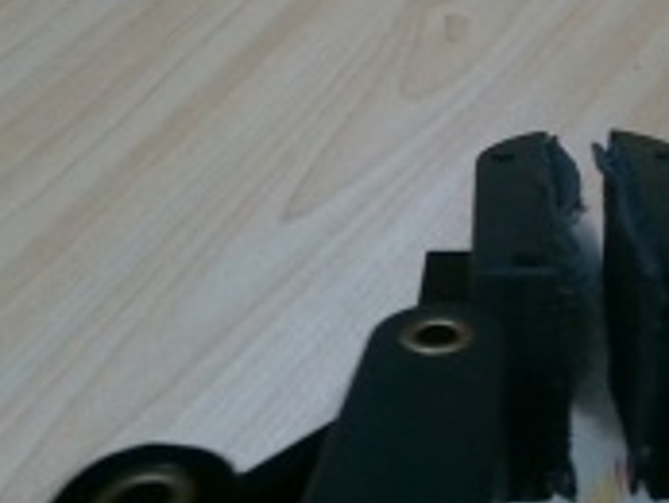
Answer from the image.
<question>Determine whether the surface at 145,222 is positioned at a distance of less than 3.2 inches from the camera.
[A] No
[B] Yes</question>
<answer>[A] No</answer>
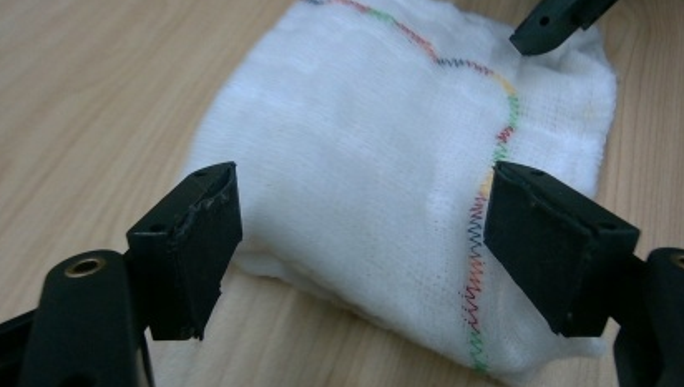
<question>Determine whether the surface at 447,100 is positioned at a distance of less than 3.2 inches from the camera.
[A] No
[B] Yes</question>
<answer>[A] No</answer>
